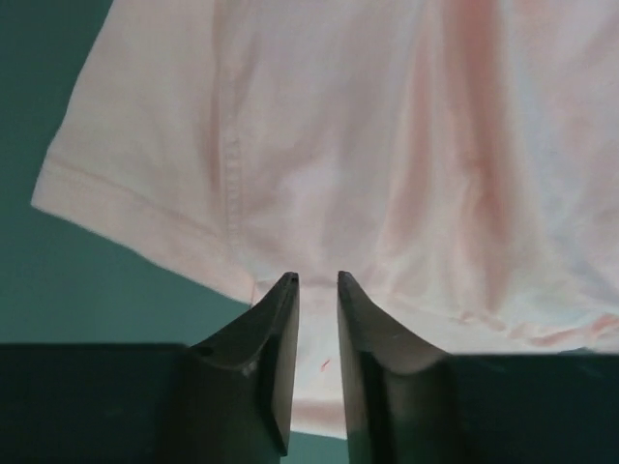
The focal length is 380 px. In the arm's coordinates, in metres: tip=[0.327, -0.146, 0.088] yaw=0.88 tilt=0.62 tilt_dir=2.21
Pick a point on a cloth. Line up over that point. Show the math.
Cloth: pixel (422, 147)
Spot straight below the gripper: (297, 234)
Gap right in the picture ≈ 0.068 m
Gap up in the picture ≈ 0.047 m
Picture right, in the arm's axes = (cos(yaw), sin(yaw)) = (cos(0.88), sin(0.88)) = (0.637, 0.771)
Picture up, in the arm's axes = (-sin(yaw), cos(yaw)) = (-0.771, 0.637)
Move = gap right × picture right + gap up × picture up = 0.068 × (0.637, 0.771) + 0.047 × (-0.771, 0.637) = (0.007, 0.082) m
New position = tip + move = (0.327, -0.146) + (0.007, 0.082) = (0.334, -0.064) m
Length of the move = √(0.007² + 0.082²) = 0.082 m
Lined up before the move (within 0.02 m)? 0.082 ≥ 0.02, so no
